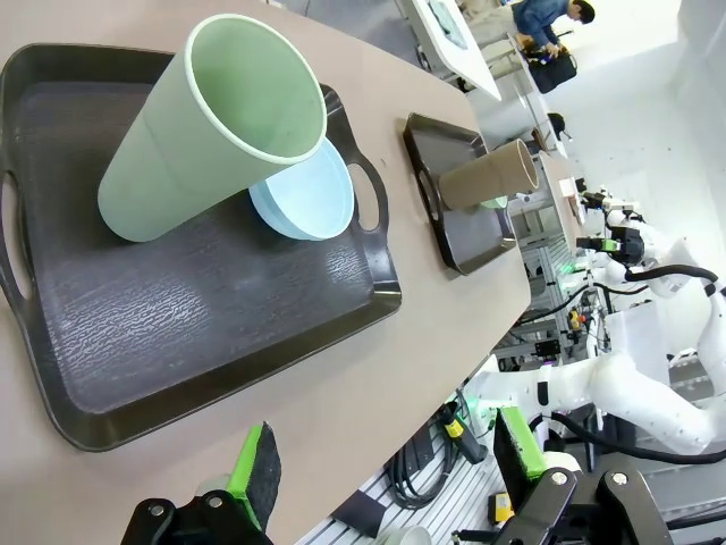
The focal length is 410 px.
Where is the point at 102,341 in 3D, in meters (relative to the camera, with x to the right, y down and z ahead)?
(-0.172, 0.041, 0.234)

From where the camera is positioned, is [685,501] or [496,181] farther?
[685,501]

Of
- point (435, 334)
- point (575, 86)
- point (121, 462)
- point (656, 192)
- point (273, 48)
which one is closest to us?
point (273, 48)

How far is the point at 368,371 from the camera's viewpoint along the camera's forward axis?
45.1 centimetres

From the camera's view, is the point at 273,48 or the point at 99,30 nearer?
the point at 273,48

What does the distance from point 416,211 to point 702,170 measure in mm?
5729

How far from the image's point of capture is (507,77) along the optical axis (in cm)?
373.2

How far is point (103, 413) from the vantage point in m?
0.22

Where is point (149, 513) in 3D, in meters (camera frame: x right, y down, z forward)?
(-0.052, 0.057, 0.080)

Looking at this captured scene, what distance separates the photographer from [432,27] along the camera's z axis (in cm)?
105.1

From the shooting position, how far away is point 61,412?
0.625 feet

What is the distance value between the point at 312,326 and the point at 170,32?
0.33m

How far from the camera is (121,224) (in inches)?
9.59

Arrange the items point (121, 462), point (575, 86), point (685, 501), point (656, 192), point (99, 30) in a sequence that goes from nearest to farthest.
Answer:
1. point (121, 462)
2. point (99, 30)
3. point (685, 501)
4. point (575, 86)
5. point (656, 192)

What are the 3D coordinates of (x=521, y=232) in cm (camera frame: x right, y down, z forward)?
(189.8, -55.6, 463.7)

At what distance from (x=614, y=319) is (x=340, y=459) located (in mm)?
2444

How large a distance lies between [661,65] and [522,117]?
1.90 meters

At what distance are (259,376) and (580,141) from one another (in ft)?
19.69

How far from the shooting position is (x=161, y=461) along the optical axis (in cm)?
25.0

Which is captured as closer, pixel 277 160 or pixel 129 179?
pixel 277 160

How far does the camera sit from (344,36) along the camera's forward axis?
0.58m

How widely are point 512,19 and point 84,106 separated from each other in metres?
3.96

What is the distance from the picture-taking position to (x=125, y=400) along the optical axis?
239 millimetres
